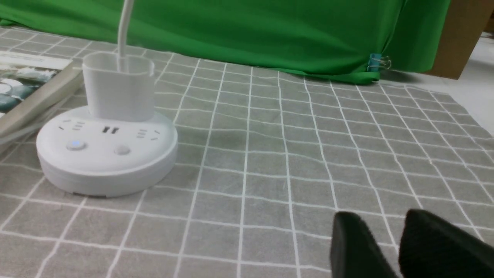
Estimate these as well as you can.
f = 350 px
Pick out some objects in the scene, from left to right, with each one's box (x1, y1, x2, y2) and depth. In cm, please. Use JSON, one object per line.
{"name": "green cloth", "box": [0, 0, 450, 84], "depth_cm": 63.6}
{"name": "book", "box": [0, 51, 83, 139], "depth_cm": 39.0}
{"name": "white round plastic device", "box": [36, 106, 178, 197], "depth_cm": 32.5}
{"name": "blue binder clip", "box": [367, 53, 391, 72], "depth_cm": 64.9}
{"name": "brown cardboard box", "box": [425, 0, 494, 79], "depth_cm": 70.1}

